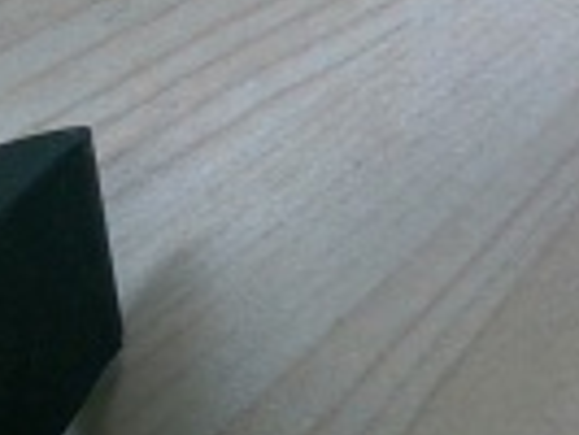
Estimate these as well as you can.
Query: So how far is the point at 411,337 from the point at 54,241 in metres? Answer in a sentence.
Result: I get 0.039 m.
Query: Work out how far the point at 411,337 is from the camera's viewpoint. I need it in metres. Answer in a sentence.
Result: The camera is 0.103 m from the point at 411,337.
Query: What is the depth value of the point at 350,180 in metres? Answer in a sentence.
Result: Its depth is about 0.111 m.
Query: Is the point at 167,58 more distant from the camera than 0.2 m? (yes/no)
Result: no
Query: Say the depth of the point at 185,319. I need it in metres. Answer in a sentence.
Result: It's about 0.109 m away.
